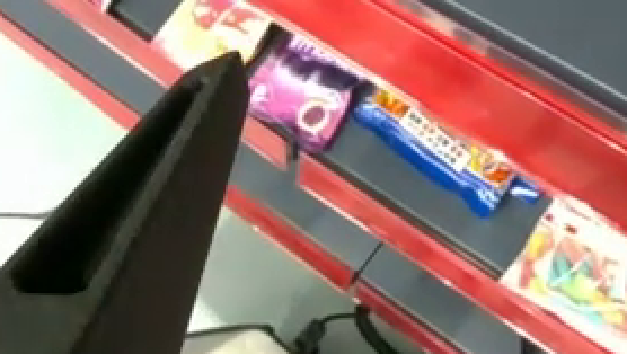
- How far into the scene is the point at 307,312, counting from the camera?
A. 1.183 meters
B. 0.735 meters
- A
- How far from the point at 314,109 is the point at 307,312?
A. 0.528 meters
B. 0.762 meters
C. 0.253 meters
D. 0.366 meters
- A
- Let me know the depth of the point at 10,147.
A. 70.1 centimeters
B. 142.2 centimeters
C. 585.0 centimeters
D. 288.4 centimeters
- B
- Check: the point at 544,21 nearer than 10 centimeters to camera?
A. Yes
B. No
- B
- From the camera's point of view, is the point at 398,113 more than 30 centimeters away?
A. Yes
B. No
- A
